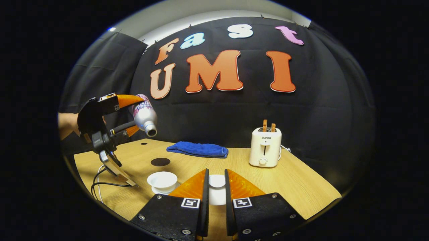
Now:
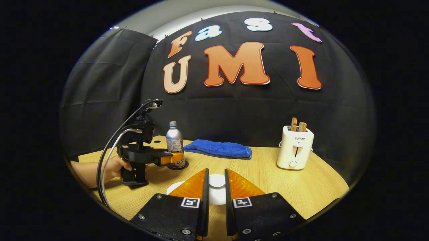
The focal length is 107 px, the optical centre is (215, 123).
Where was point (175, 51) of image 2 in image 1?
[161, 58]
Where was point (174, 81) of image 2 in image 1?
[159, 88]
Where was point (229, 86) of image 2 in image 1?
[206, 92]
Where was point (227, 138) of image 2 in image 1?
[206, 139]
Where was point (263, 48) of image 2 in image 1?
[240, 56]
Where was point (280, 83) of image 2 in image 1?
[253, 88]
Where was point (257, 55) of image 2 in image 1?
[233, 63]
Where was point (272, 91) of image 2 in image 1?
[246, 96]
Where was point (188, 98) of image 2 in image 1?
[172, 104]
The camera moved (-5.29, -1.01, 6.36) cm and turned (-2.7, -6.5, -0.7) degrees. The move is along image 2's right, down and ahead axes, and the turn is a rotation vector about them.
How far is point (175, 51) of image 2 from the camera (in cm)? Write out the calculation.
Match in image 1: (161, 58)
Lens distortion: too large to triangulate
Depth by eye ≈ 68.8 cm
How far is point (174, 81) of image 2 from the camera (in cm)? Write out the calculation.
Match in image 1: (159, 88)
Lens distortion: too large to triangulate
Depth by eye ≈ 72.2 cm
